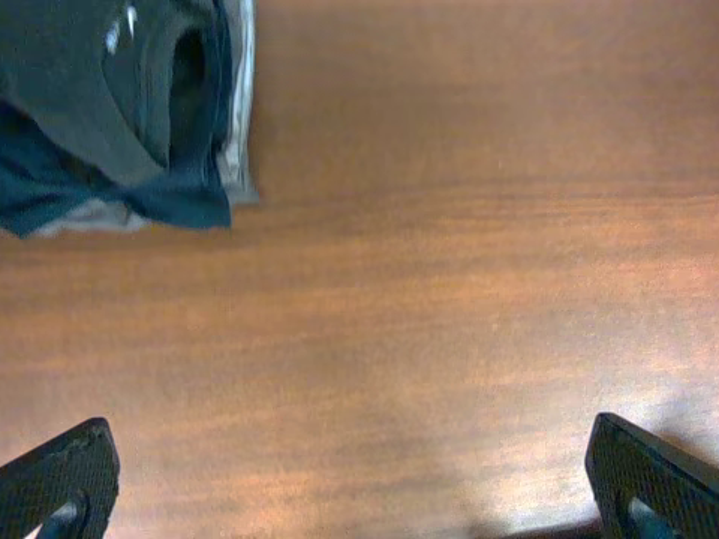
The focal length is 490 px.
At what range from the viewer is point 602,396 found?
1.645ft

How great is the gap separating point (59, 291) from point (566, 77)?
0.600 metres

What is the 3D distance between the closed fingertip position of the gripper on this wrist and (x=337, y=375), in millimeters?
389

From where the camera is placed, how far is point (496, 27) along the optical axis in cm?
57.6

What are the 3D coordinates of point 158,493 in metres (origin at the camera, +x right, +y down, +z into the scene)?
(-0.184, 0.205, 0.440)

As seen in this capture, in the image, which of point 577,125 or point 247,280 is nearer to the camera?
point 247,280

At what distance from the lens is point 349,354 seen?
1.583 feet

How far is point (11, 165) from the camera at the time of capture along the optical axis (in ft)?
1.333

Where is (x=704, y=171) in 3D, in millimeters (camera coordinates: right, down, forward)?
(404, -115, 566)

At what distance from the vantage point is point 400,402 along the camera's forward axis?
47.8 cm

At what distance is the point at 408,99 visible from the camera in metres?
0.545

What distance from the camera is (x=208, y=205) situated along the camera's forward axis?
442 mm

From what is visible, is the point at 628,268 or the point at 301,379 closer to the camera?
the point at 301,379

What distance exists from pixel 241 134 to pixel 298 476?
1.105 feet

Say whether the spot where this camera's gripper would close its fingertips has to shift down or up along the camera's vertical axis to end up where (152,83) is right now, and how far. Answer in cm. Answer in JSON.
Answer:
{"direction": "up", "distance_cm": 18.1}

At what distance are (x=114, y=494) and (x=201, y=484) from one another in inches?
15.37

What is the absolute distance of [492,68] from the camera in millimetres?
564

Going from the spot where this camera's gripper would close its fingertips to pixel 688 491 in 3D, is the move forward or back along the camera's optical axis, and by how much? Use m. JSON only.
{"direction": "back", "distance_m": 0.027}

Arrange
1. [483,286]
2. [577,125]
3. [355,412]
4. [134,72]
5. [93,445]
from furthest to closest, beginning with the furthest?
[577,125] > [483,286] > [355,412] > [134,72] > [93,445]

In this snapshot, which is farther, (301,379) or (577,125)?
(577,125)

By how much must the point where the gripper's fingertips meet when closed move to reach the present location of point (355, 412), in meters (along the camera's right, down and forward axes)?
(-0.002, 0.105, 0.377)

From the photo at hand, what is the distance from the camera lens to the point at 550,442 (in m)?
0.486

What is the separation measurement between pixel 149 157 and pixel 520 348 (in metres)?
0.393

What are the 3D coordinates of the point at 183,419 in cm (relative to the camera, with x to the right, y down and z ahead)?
(-16.6, 14.2, 45.4)

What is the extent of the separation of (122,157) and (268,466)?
300 millimetres

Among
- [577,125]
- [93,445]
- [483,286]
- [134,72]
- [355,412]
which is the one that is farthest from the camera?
[577,125]

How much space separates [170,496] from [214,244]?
23.9 centimetres
